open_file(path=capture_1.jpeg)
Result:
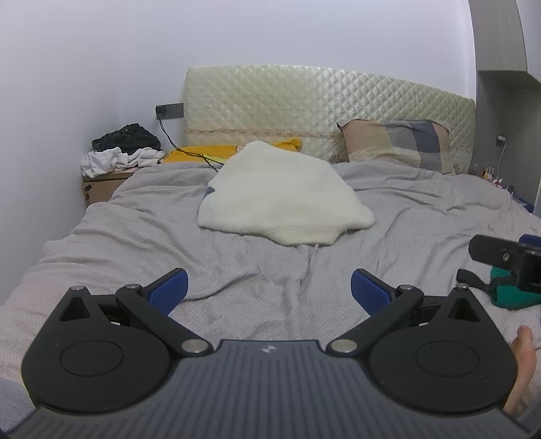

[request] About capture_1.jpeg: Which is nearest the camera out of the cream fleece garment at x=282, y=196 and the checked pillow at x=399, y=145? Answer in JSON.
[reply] {"result": "cream fleece garment"}
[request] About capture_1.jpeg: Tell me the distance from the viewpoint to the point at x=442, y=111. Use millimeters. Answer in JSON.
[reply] {"result_mm": 1195}
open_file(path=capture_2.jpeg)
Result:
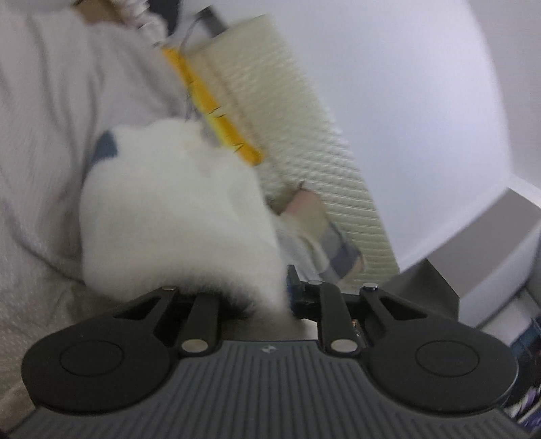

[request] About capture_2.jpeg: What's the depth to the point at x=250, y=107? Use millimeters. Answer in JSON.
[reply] {"result_mm": 1117}
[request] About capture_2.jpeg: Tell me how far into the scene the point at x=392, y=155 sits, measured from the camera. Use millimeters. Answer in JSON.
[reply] {"result_mm": 1379}
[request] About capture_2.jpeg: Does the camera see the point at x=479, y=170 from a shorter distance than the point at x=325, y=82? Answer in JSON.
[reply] {"result": false}
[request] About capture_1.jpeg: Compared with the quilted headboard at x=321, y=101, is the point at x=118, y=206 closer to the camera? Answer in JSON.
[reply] {"result": true}
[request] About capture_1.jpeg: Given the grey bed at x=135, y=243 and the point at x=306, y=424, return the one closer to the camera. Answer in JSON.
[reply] {"result": "point at x=306, y=424"}
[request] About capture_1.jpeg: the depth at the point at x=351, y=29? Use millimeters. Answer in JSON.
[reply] {"result_mm": 1151}
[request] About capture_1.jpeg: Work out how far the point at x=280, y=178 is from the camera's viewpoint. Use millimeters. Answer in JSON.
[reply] {"result_mm": 762}
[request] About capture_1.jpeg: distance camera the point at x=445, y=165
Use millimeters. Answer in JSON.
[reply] {"result_mm": 1189}
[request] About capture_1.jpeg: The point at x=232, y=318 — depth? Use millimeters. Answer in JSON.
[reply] {"result_mm": 353}
